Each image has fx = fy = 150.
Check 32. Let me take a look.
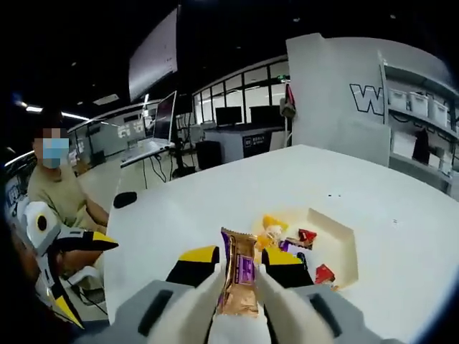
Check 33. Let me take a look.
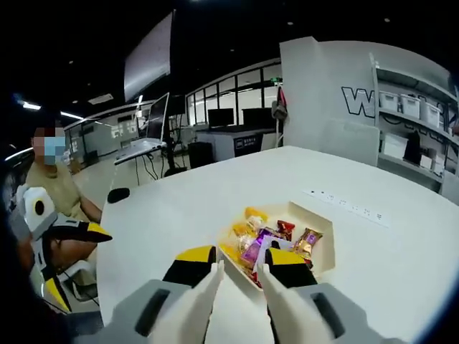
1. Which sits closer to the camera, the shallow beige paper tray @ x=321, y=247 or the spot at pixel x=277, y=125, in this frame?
shallow beige paper tray @ x=321, y=247
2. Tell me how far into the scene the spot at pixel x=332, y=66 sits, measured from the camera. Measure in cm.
160.0
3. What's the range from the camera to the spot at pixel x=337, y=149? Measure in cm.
207.8
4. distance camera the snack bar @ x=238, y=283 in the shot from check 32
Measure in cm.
10.2
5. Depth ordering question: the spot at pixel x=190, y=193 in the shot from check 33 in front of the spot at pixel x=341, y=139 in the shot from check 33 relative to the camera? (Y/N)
Y.
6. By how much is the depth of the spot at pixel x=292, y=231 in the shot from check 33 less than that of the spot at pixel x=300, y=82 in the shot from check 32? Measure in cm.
177.0
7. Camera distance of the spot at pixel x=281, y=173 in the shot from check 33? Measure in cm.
59.6
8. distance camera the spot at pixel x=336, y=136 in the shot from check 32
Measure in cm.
202.3
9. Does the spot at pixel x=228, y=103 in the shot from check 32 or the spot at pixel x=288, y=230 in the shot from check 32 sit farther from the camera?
spot at pixel x=228, y=103 in the shot from check 32
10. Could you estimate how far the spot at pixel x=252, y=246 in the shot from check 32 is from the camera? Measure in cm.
13.0
